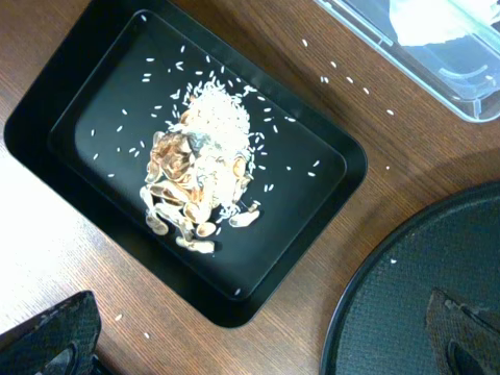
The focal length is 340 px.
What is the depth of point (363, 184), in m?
0.304
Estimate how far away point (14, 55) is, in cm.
33.6
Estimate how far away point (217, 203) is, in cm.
31.1
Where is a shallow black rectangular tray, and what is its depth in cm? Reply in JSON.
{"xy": [90, 89], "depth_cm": 32.5}
